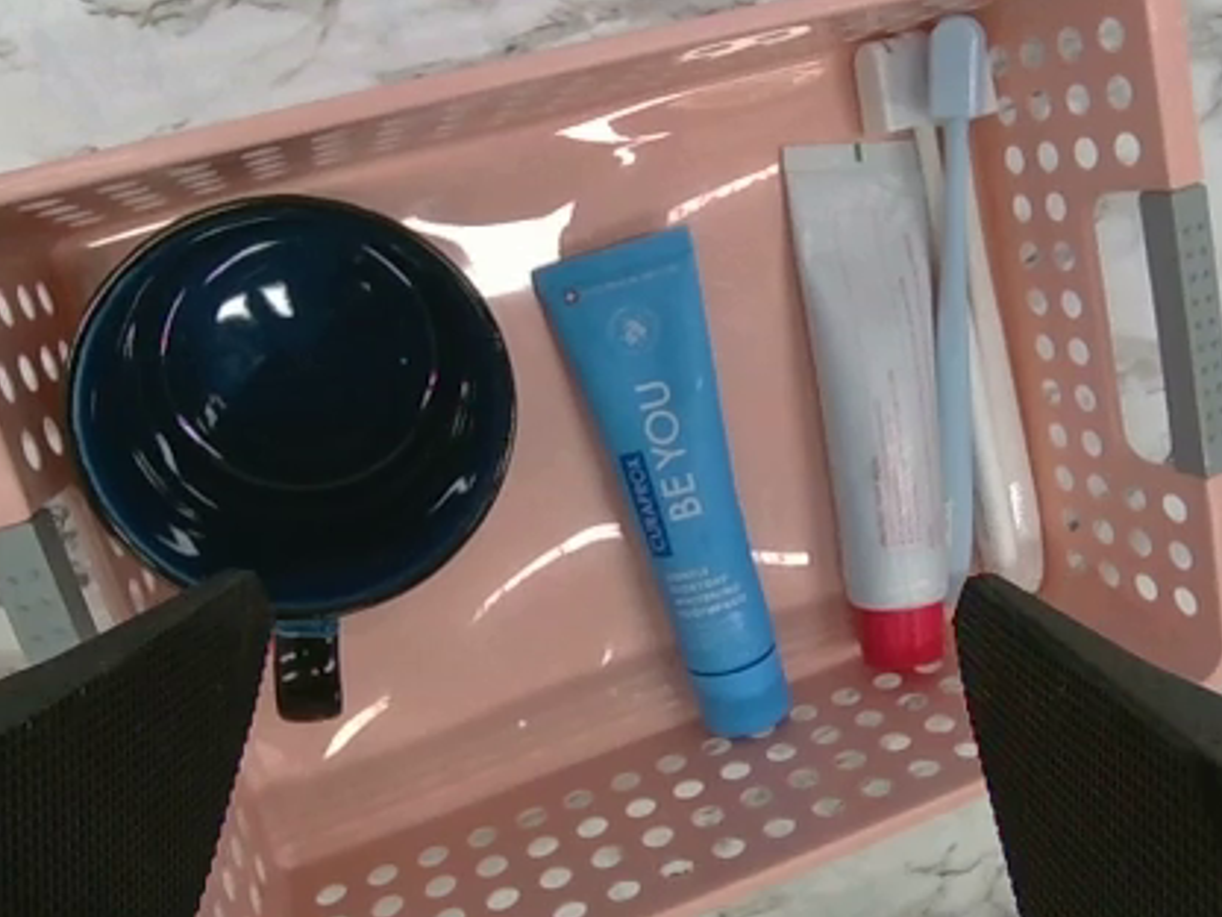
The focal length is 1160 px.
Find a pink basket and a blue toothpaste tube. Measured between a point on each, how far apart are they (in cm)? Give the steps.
Pink basket: pixel (594, 909), depth ~ 29.4 cm
Blue toothpaste tube: pixel (668, 468), depth ~ 32.8 cm
Offset across the image ~ 11.4 cm
Depth offset = 32.8 - 29.4 = 3.4 cm
Straight-line distance = sqrt(offset across the image**2 + depth offset**2) = sqrt(11.4**2 + 3.4**2) = 11.9 cm
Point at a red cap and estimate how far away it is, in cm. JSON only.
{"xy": [900, 639], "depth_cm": 35.5}
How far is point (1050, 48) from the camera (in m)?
0.315
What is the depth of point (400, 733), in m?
0.343
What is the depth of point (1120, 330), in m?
0.353
